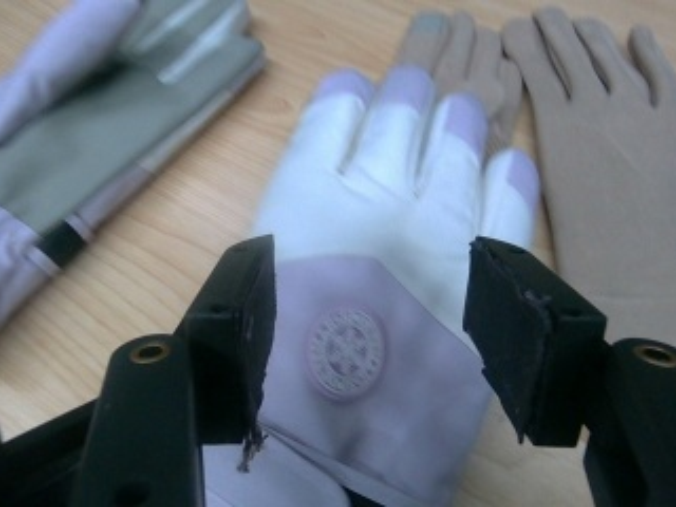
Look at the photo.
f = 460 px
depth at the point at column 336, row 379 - 14.4 centimetres
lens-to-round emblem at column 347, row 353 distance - 14.6 centimetres
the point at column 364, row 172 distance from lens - 17.2 centimetres
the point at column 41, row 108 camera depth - 20.5 centimetres
